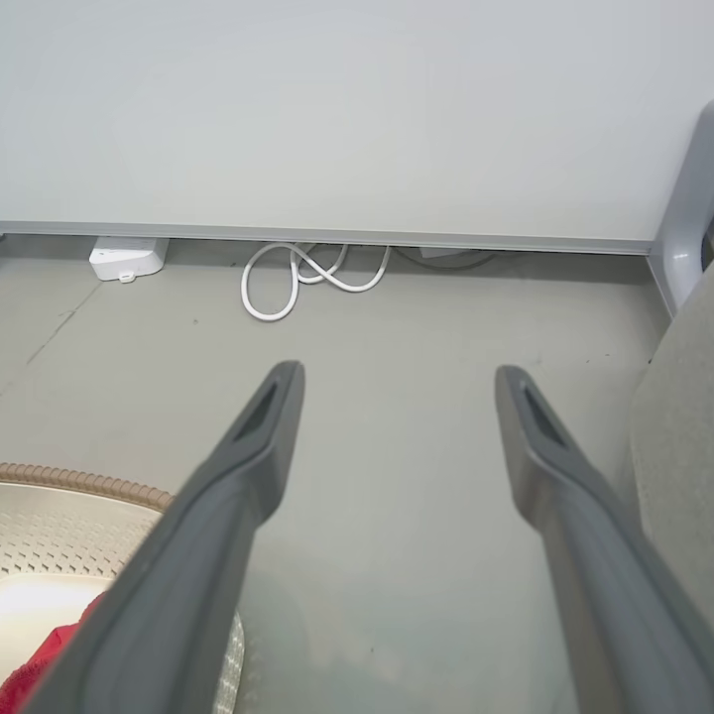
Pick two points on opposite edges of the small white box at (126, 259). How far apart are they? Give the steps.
Physical span ≈ 9.9 cm
Endpoints: (89, 259), (164, 261)
Span in the image = √((164 − 89)² + (261 − 259)²) = 75 px
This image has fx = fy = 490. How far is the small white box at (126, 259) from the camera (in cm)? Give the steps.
Depth = focal length × physical span / span in the image = 490 × 9.9 / 75 = 64.7 cm
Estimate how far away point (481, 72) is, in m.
0.44
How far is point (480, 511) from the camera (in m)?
0.43
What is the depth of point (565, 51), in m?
0.42
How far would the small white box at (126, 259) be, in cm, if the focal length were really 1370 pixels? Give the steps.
Depth = focal length × physical span / span in the image = 1370 × 9.9 / 75 = 180.8 cm
